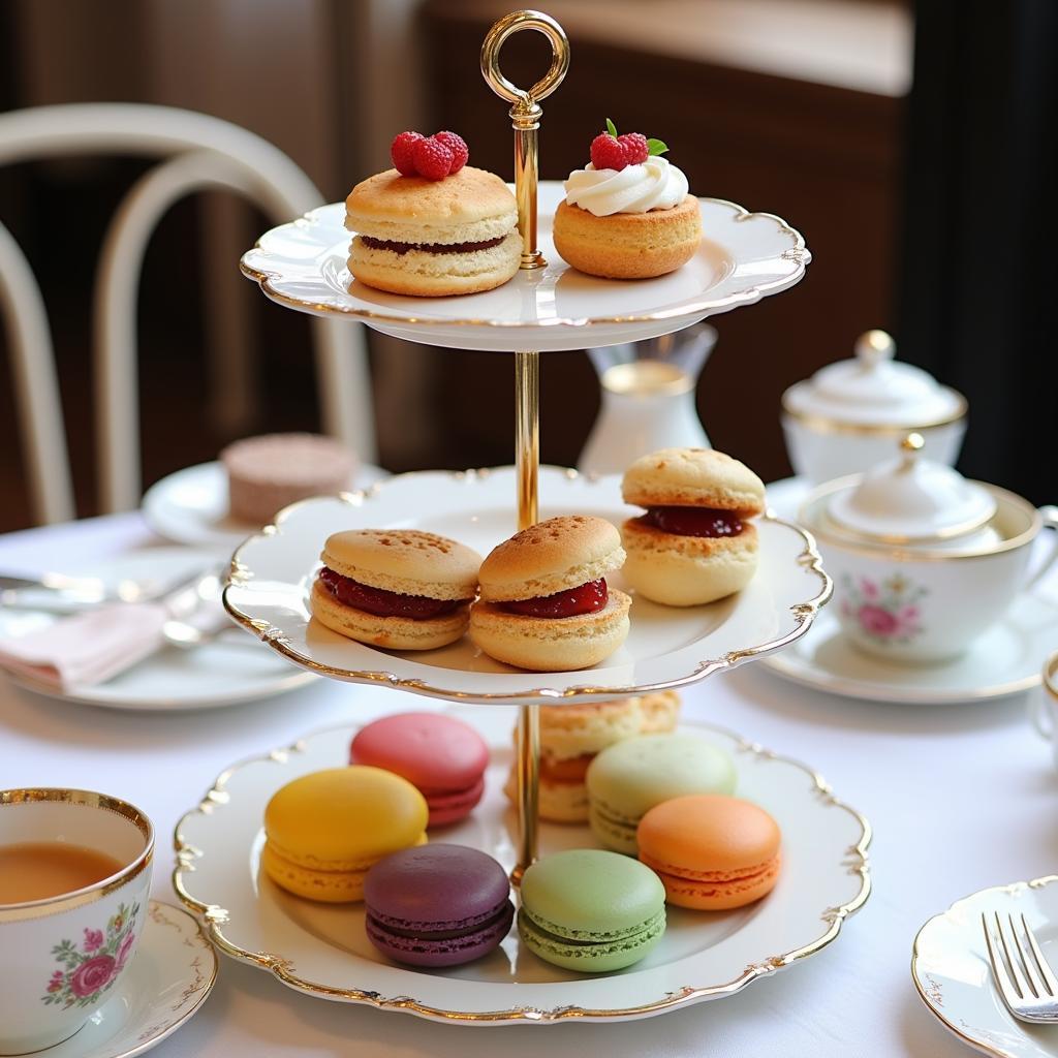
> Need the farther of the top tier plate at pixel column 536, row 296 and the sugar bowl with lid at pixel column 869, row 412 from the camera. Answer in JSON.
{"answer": "sugar bowl with lid"}
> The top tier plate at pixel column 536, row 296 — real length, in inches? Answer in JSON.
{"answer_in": 7.3}
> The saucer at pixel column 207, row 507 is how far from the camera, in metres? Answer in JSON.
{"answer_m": 1.291}
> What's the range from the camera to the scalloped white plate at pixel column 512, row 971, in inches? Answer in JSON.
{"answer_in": 33.9}
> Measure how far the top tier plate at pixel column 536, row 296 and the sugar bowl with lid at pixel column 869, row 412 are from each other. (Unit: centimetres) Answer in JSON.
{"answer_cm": 46.4}
